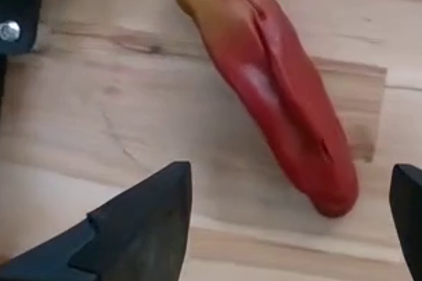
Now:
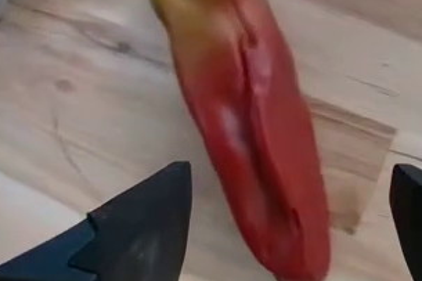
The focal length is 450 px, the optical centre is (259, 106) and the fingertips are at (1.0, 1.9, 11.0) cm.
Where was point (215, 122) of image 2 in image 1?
[246, 82]
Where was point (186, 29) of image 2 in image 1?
[210, 15]
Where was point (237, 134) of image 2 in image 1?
[265, 88]
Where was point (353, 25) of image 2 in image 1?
out of view
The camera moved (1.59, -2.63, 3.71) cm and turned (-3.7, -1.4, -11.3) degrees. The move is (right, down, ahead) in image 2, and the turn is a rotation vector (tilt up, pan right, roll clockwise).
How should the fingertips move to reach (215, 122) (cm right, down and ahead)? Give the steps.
Same point in image 1: (246, 82)
Lens distortion: small
With the camera's turn undone = (246, 82) rotated by (3.7, 1.4, 11.3) degrees = (265, 52)
Disparity in y = 52 - 122 = -70 px
Pixels from centre = 52 - 106 = -54 px
Depth = (focal length · move down - pixels from centre · move ahead) / disparity = (450 · (-2.63) - (-54) · 3.71) / (-70) = (-1183.5 - (-200.34)) / (-70) = -983.16 / (-70) = 14.0 cm
Right of the camera = (x - centre x) · depth / focal length = (215 - 259) · 14.0 / 450 = -1.4 cm
Down from the camera = (y - centre y) · depth / focal length = (122 - 106) · 14.0 / 450 = 0.5 cm
Offset = (right, down, depth) - fingertips = (-1.4, 0.5, 14.0) - (1.0, 1.9, 11.0) = (-2.4, -1.4, 3.0) cm
Would closing now pinch that exact spot? no
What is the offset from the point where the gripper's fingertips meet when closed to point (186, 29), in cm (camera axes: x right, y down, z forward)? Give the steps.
Same point in image 1: (210, 15)
Lens distortion: small
With the camera's turn undone = (210, 15) rotated by (3.7, 1.4, 11.3) degrees = (242, -22)
Disparity in x = 242 - 186 = 56 px
Pixels from centre = 242 - 259 = -17 px
Depth = (focal length · move right - pixels from centre · move ahead) / disparity = (450 · 1.59 - (-17) · 3.71) / 56 = (715.5 - (-63.07)) / 56 = 778.57 / 56 = 13.9 cm
Right of the camera = (x - centre x) · depth / focal length = (186 - 259) · 13.9 / 450 = -2.3 cm
Down from the camera = (y - centre y) · depth / focal length = (29 - 106) · 13.9 / 450 = -2.4 cm
Offset = (right, down, depth) - fingertips = (-2.3, -2.4, 13.9) - (1.0, 1.9, 11.0) = (-3.3, -4.3, 2.9) cm
Would closing now pinch that exact spot? no
